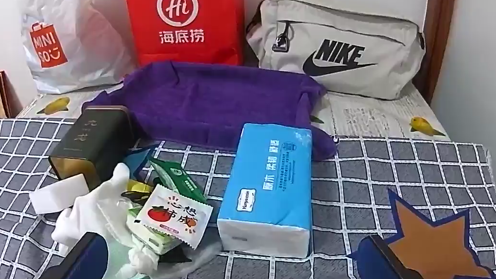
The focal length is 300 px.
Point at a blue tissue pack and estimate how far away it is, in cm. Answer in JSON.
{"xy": [265, 215], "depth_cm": 26.8}
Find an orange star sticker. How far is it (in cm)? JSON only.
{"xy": [430, 247], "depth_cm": 27.6}
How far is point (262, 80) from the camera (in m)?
0.55
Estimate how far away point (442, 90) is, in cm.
62.0
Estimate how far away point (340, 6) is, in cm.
49.9
